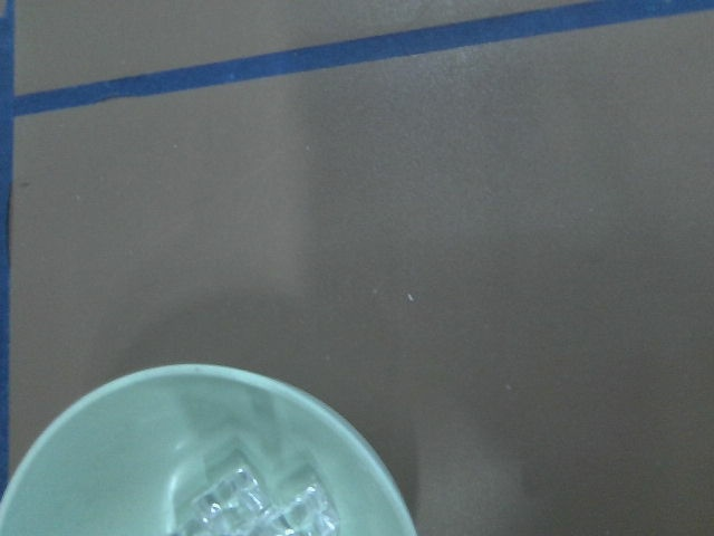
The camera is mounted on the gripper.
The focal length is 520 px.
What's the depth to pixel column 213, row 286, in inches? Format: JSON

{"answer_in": 8.3}

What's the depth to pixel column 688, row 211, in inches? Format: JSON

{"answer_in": 7.1}

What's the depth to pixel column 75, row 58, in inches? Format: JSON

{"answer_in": 9.1}

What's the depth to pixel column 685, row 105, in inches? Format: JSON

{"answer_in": 7.2}

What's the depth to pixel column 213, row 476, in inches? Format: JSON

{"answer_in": 7.7}

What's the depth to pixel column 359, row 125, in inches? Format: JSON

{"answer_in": 8.1}

